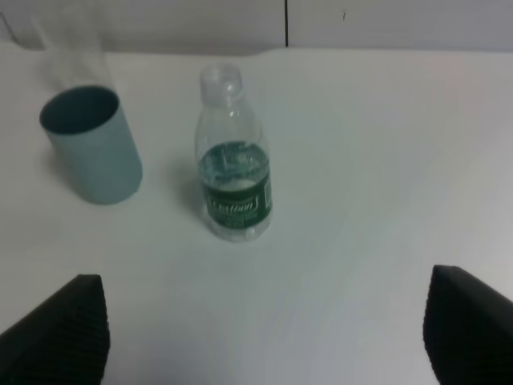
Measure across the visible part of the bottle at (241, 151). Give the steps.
Physical span ~ 5.6 cm
Edges: (195, 156), (267, 149)
Span in the image = sqrt((267 - 195)**2 + (156 - 149)**2) = 72 px
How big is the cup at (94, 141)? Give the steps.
Physical span ~ 11.4 cm
Edges: (68, 89), (123, 199)
Span in the image = sqrt((123 - 68)**2 + (199 - 89)**2) = 123 px
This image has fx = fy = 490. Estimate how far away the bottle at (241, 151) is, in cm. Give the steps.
Depth = focal length * physical span / span in the image = 490 * 5.6 / 72 = 38.1 cm
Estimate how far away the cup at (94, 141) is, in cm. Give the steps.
Depth = focal length * physical span / span in the image = 490 * 11.4 / 123 = 45.4 cm
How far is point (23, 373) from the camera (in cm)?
7.9
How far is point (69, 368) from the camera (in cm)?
9.7
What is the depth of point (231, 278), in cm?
42.5
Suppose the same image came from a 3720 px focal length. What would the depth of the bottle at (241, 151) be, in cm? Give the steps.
Depth = focal length * physical span / span in the image = 3720 * 5.6 / 72 = 289.3 cm
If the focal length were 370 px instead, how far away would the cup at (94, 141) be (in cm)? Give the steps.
Depth = focal length * physical span / span in the image = 370 * 11.4 / 123 = 34.3 cm
